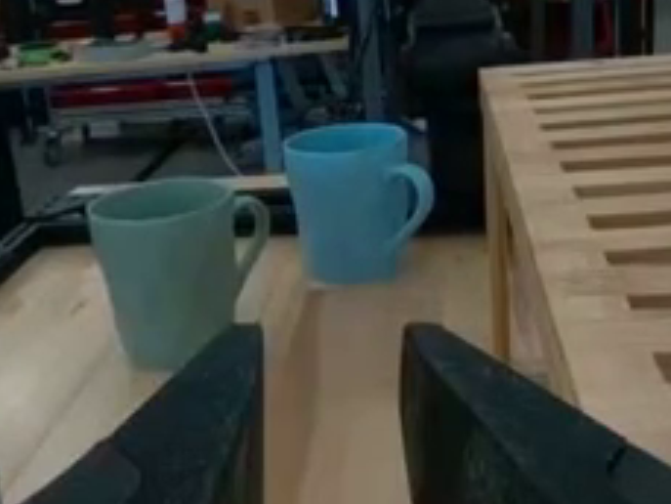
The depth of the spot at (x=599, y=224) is 25.7cm.
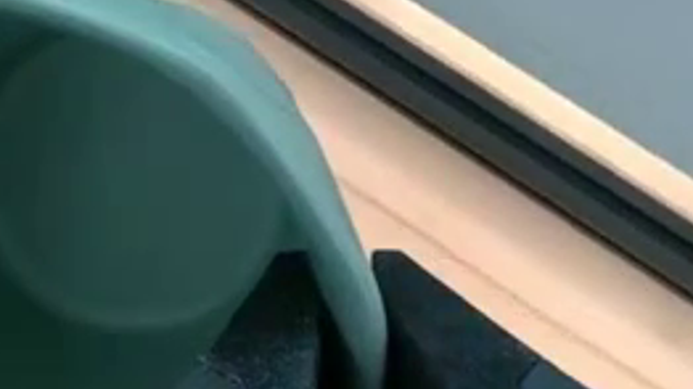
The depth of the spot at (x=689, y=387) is 33.2cm.
